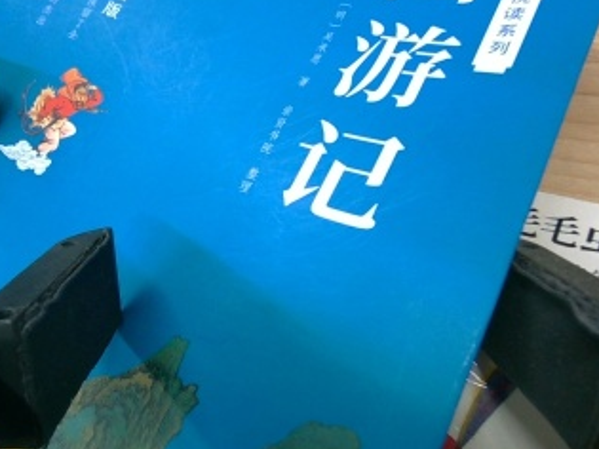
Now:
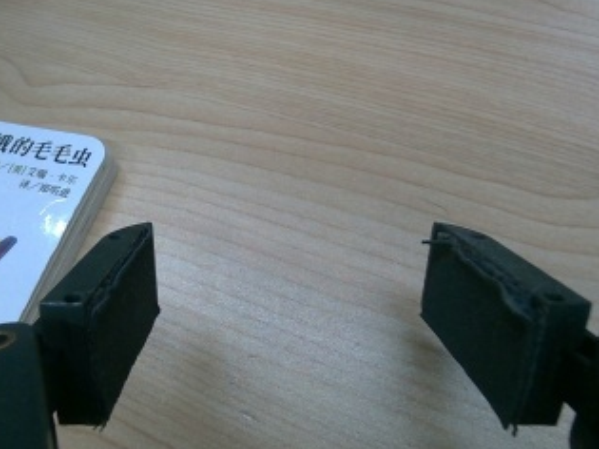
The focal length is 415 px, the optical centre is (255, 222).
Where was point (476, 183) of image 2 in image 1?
out of view
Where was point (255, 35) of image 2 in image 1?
out of view
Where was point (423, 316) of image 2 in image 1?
out of view
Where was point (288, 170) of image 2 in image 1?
out of view
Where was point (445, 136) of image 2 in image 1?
out of view
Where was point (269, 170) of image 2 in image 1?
out of view
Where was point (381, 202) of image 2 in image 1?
out of view
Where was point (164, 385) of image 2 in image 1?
out of view
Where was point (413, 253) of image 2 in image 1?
out of view
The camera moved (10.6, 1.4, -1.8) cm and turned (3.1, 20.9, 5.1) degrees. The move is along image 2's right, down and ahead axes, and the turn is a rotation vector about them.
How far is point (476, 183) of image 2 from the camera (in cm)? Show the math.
Match in image 1: out of view, so can't triangulate
Estimated depth ≈ 13.2 cm
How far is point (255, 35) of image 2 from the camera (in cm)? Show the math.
Match in image 1: out of view, so can't triangulate
Estimated depth ≈ 18.2 cm
